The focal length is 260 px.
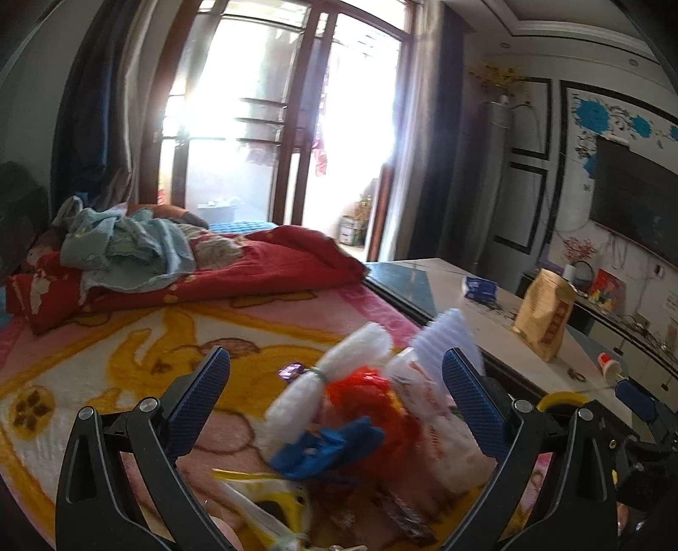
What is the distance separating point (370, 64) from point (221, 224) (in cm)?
231.9

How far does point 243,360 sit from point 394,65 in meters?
2.36

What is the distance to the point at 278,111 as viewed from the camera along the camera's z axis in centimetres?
135.0

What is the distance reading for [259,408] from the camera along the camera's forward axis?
241mm

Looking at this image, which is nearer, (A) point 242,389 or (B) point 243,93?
(A) point 242,389

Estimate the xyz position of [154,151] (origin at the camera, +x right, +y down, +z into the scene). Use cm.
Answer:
(-99.0, -69.0, 102.6)

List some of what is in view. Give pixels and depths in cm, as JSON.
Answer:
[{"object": "red quilt", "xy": [254, 262], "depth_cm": 49.3}, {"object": "pink cartoon blanket", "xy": [127, 347], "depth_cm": 26.1}, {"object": "blue scrap", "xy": [330, 445], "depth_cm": 16.7}, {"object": "ribbed white foam sleeve", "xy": [449, 339], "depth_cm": 21.3}, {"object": "white printed bag", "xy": [432, 419], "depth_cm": 19.8}]

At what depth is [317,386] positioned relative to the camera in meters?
0.22

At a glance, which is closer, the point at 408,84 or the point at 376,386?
the point at 376,386

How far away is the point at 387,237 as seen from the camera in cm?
199.1

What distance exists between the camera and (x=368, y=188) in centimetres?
277.3

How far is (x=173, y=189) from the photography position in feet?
3.96

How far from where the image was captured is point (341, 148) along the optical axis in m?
2.32

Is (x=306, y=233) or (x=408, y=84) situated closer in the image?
(x=306, y=233)

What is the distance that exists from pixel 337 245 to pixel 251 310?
0.767ft

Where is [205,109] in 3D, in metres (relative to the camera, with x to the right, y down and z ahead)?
(-0.757, -0.967, 1.121)

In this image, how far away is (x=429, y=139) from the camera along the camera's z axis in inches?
63.11

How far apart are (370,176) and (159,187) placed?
7.009 ft
